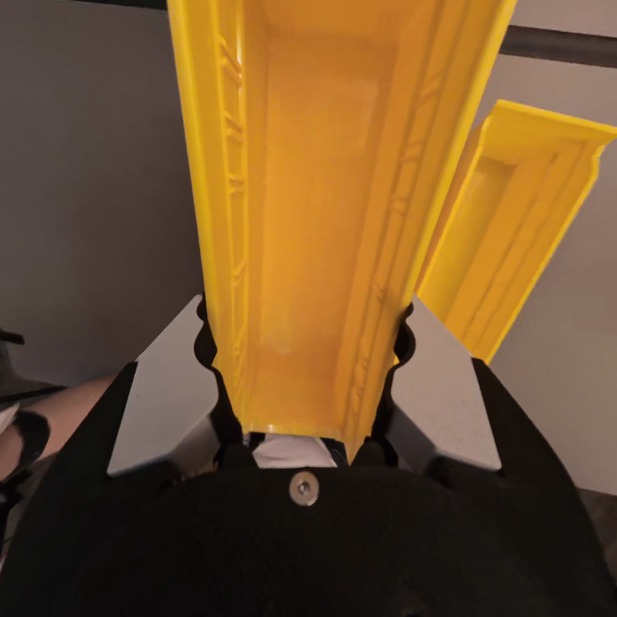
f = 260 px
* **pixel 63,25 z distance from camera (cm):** 31
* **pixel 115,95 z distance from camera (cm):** 33
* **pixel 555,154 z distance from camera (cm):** 26
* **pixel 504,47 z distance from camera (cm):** 28
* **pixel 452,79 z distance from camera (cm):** 10
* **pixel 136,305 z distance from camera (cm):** 43
